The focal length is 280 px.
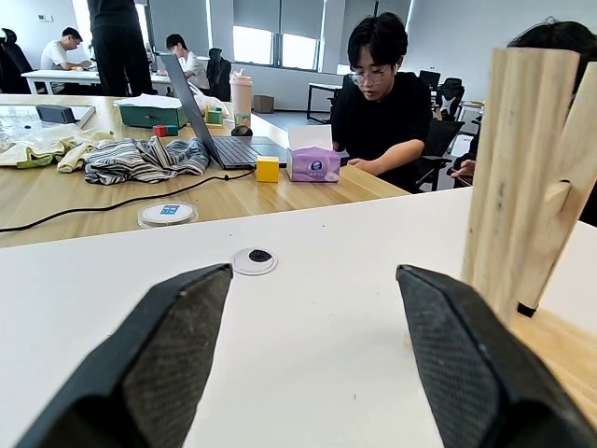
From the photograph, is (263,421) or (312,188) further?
(312,188)

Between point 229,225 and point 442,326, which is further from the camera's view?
point 229,225

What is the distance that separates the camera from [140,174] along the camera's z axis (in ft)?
1.881

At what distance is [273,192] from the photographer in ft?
1.932

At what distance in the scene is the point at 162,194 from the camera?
52.2 centimetres

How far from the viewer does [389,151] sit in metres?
1.013

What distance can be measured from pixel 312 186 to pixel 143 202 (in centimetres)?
34.2

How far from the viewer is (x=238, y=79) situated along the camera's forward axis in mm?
826

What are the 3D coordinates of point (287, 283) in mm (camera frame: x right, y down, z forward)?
(-23, 43, 323)

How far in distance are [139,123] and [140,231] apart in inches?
30.15

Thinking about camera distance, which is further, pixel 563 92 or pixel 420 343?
pixel 563 92

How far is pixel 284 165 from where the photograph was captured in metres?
0.745

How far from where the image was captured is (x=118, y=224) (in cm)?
42.4

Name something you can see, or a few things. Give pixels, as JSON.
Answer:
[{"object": "stool leg", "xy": [522, 178]}]

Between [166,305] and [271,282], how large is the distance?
26.0 centimetres

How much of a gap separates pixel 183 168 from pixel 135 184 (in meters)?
0.105

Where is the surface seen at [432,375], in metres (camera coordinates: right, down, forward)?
(0.033, 0.034, 0.074)

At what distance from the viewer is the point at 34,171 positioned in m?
0.560
